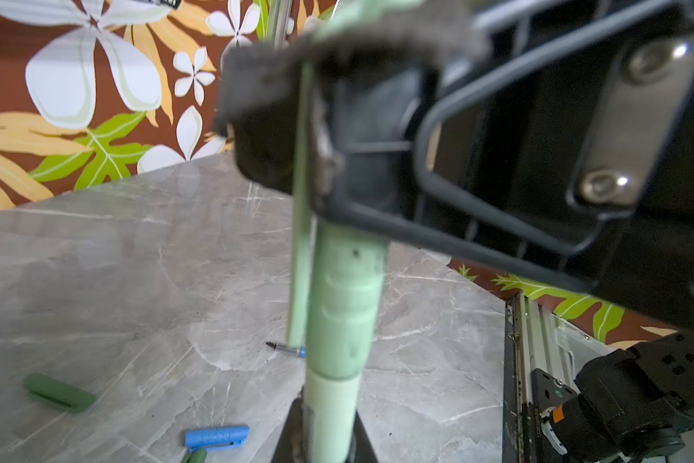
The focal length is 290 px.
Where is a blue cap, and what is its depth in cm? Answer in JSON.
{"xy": [209, 439], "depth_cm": 27.0}
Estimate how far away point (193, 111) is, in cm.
58.3
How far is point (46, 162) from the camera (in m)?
0.42
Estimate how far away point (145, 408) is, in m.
0.28
